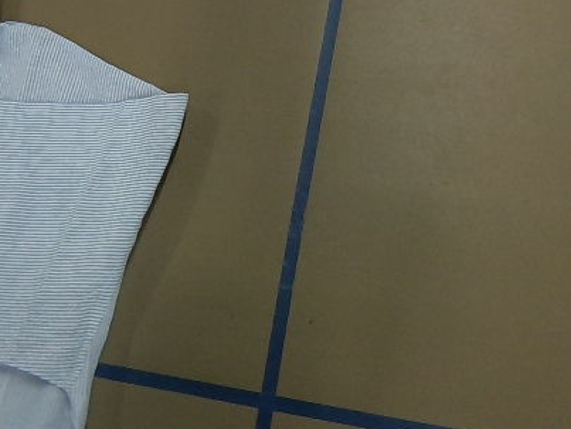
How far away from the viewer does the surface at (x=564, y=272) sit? 45.2 cm
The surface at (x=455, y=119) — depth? 48.1 cm
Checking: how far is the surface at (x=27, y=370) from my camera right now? 44.6 cm
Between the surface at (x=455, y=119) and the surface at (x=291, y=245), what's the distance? 15.2 cm
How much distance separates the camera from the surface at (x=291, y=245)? 46.7 cm
